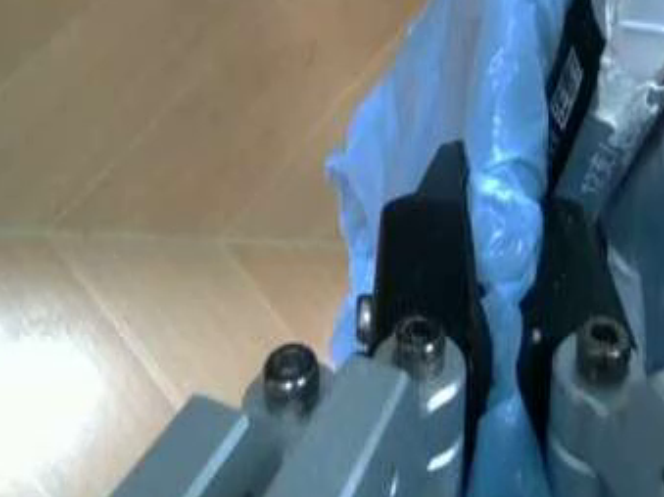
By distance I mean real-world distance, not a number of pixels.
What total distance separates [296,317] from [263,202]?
12.7 centimetres

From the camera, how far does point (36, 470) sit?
0.802 metres

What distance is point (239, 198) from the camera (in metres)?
0.894

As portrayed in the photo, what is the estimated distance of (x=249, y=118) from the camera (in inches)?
35.92

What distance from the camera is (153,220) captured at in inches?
34.16

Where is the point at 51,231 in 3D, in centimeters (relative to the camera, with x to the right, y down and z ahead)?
(-34.1, -1.8, 84.4)

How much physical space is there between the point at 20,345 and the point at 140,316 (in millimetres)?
132

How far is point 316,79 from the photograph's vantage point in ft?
3.085

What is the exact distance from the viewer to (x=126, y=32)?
898 millimetres

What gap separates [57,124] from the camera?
0.864 meters

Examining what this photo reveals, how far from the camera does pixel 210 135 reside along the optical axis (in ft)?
2.947

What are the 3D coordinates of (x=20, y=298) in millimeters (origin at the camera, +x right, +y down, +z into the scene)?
(-367, 42, 826)

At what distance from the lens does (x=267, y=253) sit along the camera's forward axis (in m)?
0.890

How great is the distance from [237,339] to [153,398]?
112 mm

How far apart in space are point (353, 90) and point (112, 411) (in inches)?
17.43

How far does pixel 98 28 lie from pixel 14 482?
0.434m

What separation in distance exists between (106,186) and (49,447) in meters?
0.242

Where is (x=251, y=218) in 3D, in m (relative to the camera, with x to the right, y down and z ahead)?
(-0.105, -0.033, 0.892)
